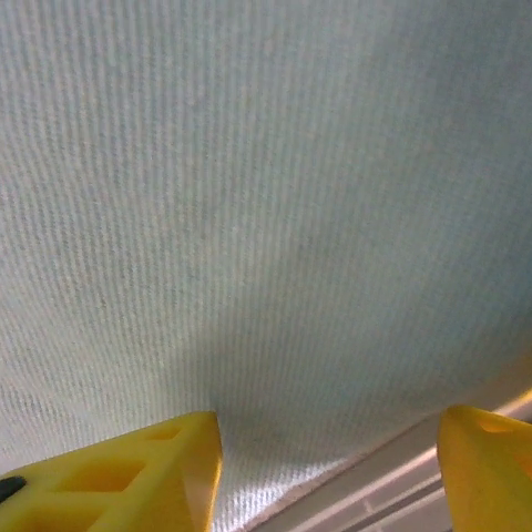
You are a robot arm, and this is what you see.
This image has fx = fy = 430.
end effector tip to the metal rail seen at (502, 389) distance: 3.8 centimetres.
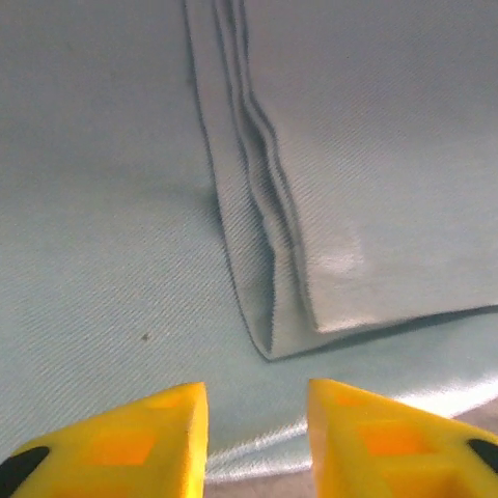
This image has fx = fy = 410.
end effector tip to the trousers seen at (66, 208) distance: 9.0 centimetres.
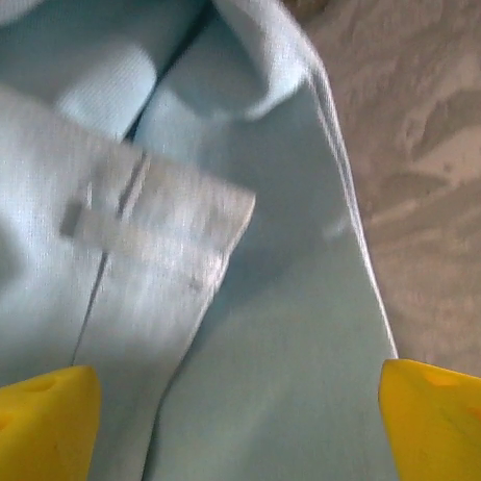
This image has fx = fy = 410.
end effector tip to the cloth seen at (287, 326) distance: 6.9 centimetres.
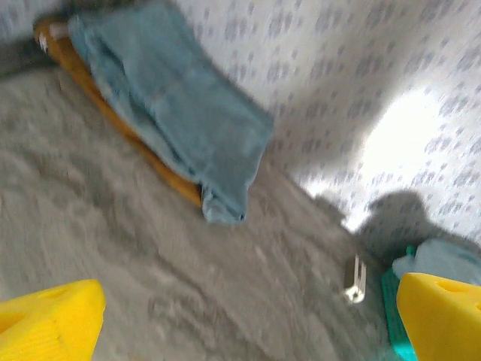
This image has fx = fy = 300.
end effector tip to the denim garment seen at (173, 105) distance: 40.9 centimetres.
